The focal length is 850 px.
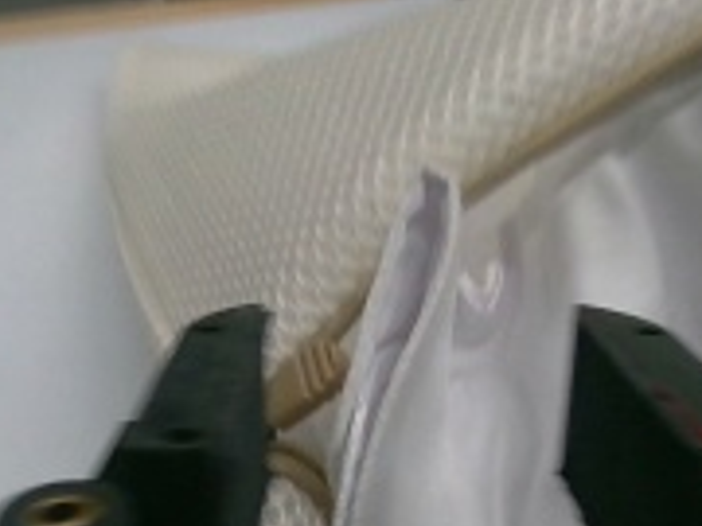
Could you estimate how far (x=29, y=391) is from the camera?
23.1 cm

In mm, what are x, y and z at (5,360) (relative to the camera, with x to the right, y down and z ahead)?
(-99, 28, 241)

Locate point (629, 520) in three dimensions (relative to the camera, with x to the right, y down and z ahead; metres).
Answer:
(0.027, 0.025, 0.080)

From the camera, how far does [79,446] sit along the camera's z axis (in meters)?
0.21

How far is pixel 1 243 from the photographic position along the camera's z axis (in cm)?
28.9

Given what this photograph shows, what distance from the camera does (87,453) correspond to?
0.21 metres

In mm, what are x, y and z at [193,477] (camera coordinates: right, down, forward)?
(-14, 19, 74)

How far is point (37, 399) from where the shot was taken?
229 mm

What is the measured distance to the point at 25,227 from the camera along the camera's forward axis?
298 millimetres

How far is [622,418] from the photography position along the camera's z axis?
8.2 cm

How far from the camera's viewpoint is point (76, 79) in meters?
0.41

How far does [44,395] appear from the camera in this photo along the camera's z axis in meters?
0.23
